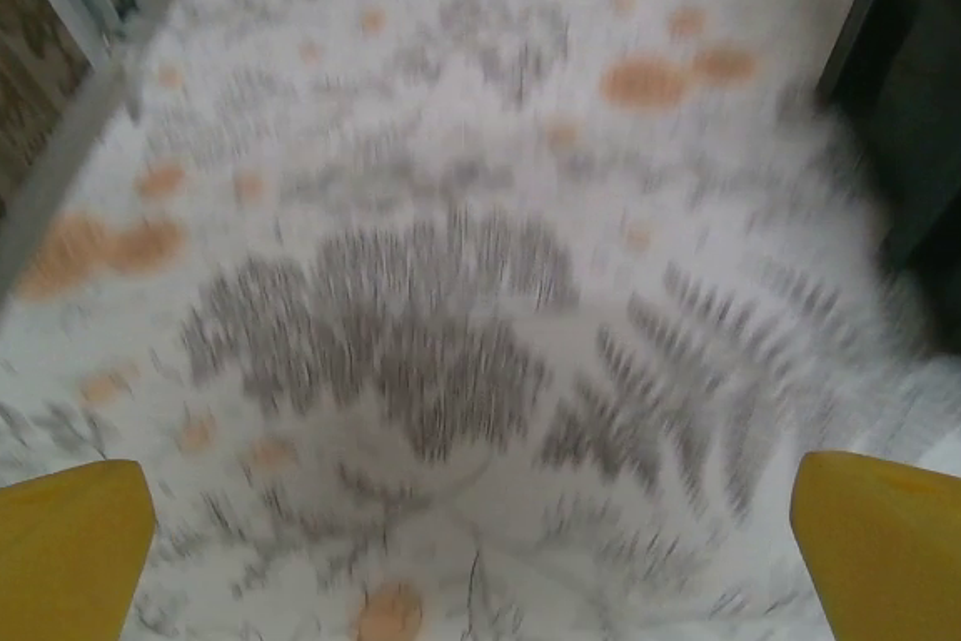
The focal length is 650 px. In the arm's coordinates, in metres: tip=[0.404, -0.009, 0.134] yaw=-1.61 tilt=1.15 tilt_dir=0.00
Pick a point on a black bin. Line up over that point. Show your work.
Black bin: at (928, 97)
Spot straight below the gripper: (508, 632)
Error right in the picture ≈ 0.153 m
Error up in the picture ≈ 0.147 m
Picture right, in the arm's axes = (cos(yaw), sin(yaw)) = (cos(-1.61), sin(-1.61)) = (-0.039, -0.999)
Picture up, in the arm's axes = (-sin(yaw), cos(yaw)) = (0.999, -0.039)
Move = error right × picture right + error up × picture up = 0.153 × (-0.039, -0.999) + 0.147 × (0.999, -0.039) = (0.141, -0.159) m
Target = tip + move = (0.404, -0.009) + (0.141, -0.159) = (0.545, -0.168) m
Distance to move = √(0.141² + (-0.159)²) = 0.213 m
Lined up already (within 0.02 m)? 0.213 ≥ 0.02, so no
